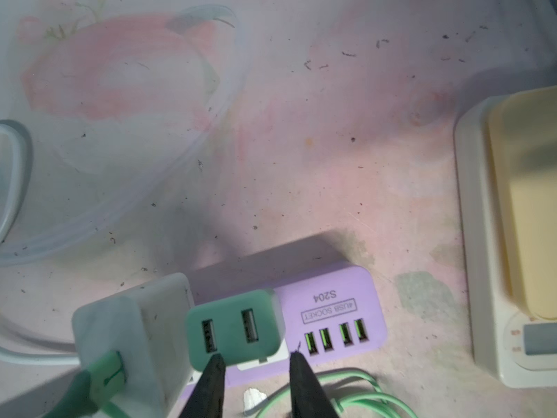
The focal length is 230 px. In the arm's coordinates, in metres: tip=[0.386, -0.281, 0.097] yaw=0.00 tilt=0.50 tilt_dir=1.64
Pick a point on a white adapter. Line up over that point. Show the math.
White adapter: at (136, 337)
Spot straight below the gripper: (258, 346)
Gap right in the image ≈ -0.049 m
Gap up in the image ≈ 0.007 m
Image right, in the arm's axes = (cos(yaw), sin(yaw)) = (cos(0.00), sin(0.00)) = (1.000, 0.000)
Image up, in the arm's axes = (-sin(yaw), cos(yaw)) = (0.000, 1.000)
Move = gap right × image right + gap up × image up = -0.049 × (1.000, 0.000) + 0.007 × (0.000, 1.000) = (-0.049, 0.007) m
Goal = tip + move = (0.386, -0.281) + (-0.049, 0.007) = (0.337, -0.274) m
Length of the move = √((-0.049)² + 0.007²) = 0.049 m
Lined up to begin with (within 0.02 m)? 0.049 ≥ 0.02, so no
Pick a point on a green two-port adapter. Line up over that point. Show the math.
Green two-port adapter: at (234, 329)
Spot straight below the gripper: (258, 346)
Gap right in the image ≈ -0.011 m
Gap up in the image ≈ 0.006 m
Image right, in the arm's axes = (cos(yaw), sin(yaw)) = (cos(0.00), sin(0.00)) = (1.000, 0.000)
Image up, in the arm's axes = (-sin(yaw), cos(yaw)) = (0.000, 1.000)
Move = gap right × image right + gap up × image up = -0.011 × (1.000, 0.000) + 0.006 × (0.000, 1.000) = (-0.011, 0.006) m
Goal = tip + move = (0.386, -0.281) + (-0.011, 0.006) = (0.375, -0.275) m
Length of the move = √((-0.011)² + 0.006²) = 0.013 m
Lined up to begin with (within 0.02 m)? 0.013 < 0.02, so yes
